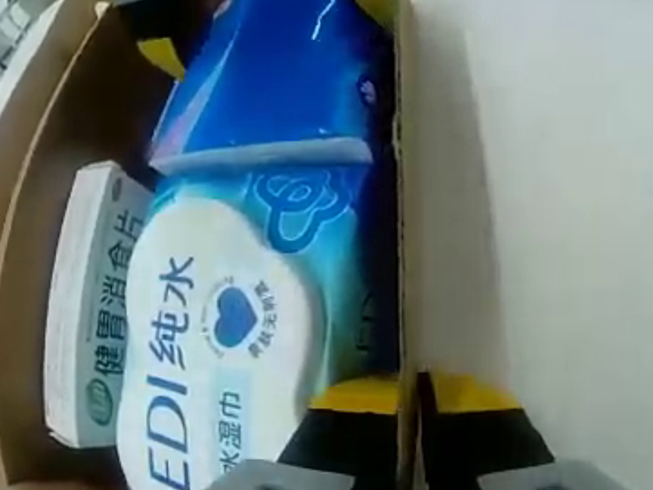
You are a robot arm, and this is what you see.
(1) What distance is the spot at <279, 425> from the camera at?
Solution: About 0.091 m
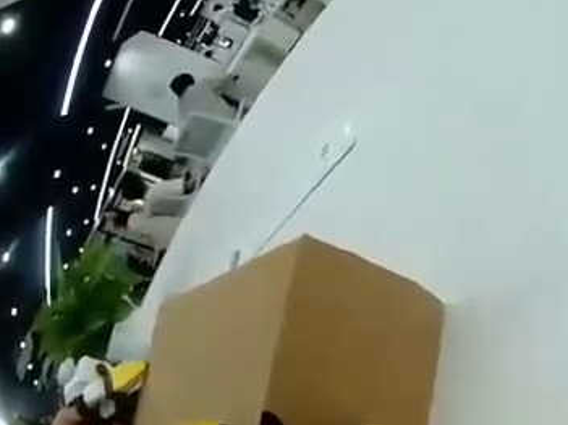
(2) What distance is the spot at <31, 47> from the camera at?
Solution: About 2.868 m
